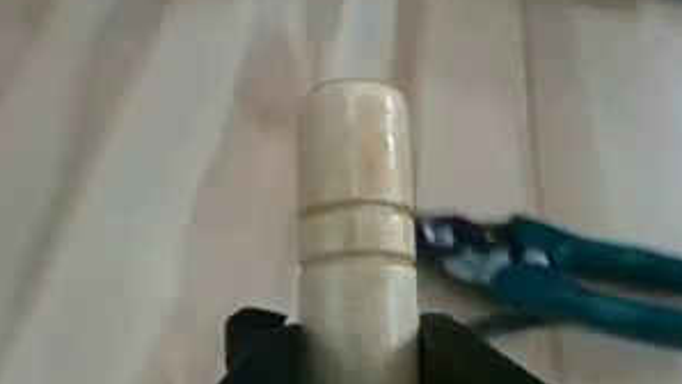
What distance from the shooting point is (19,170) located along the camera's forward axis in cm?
28.0

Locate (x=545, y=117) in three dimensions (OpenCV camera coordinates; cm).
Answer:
(9.5, -3.4, 35.5)

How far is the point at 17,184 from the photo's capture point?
0.905 feet

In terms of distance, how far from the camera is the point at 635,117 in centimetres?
36.6

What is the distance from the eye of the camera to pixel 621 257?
0.29 metres

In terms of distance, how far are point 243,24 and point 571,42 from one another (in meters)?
0.17

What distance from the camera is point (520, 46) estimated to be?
39.0cm

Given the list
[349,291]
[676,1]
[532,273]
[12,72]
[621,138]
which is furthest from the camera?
[676,1]

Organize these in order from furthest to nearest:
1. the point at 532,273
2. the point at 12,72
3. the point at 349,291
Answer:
the point at 12,72
the point at 532,273
the point at 349,291

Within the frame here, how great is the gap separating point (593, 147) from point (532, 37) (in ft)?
0.26

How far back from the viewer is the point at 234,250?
27.3cm

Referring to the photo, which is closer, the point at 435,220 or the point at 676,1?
the point at 435,220

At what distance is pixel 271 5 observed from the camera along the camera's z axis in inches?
14.87

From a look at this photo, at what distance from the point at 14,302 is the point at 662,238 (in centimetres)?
25.5

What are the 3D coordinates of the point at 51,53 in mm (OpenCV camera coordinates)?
(-129, -61, 326)

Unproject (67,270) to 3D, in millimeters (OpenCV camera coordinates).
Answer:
(-96, 28, 254)

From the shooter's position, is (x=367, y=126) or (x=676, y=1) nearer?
(x=367, y=126)

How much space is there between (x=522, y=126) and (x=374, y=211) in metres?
0.26

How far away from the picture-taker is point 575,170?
0.33 meters

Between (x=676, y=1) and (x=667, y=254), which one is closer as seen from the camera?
(x=667, y=254)

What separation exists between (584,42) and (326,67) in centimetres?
14.6

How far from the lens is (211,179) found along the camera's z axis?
29.4 cm

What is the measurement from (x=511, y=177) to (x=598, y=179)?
0.134 ft
